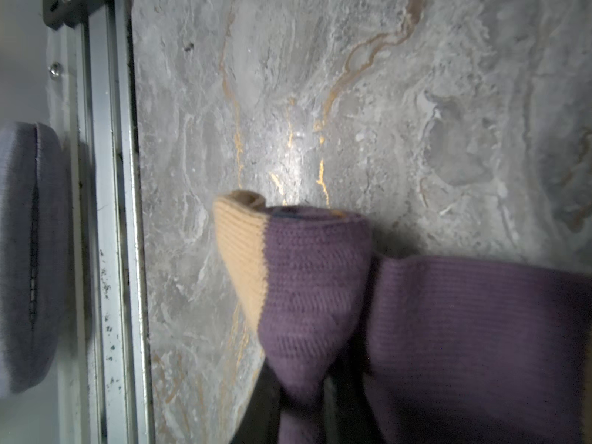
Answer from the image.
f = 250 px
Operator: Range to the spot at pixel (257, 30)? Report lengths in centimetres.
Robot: 12.5
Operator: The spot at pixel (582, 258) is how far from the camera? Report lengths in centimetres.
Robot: 7.5
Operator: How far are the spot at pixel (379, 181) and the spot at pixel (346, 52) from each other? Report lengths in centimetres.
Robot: 5.5
